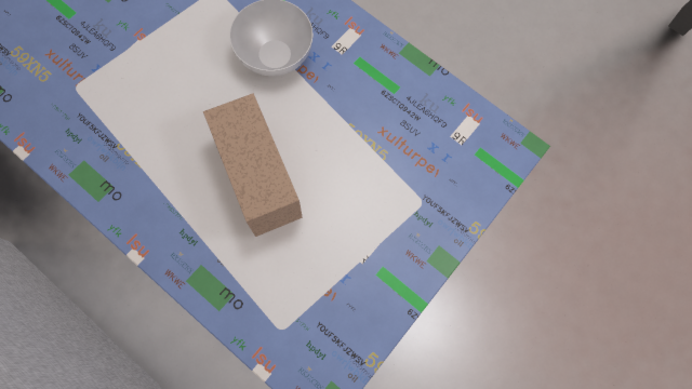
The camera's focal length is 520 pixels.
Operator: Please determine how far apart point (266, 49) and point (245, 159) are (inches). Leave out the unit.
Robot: 10.6
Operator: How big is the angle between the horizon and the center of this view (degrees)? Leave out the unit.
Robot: 73
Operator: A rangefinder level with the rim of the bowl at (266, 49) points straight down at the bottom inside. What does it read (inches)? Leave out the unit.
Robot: 2.4
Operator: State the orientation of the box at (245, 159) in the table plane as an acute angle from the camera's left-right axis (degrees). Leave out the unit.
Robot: 66
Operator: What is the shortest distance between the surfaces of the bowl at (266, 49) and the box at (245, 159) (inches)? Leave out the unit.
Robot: 2.5
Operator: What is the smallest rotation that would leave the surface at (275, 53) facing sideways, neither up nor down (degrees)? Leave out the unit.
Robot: 90
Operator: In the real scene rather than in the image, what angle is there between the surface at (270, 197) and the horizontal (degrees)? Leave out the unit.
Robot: 0
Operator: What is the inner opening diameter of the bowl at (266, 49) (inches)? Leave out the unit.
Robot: 5.4
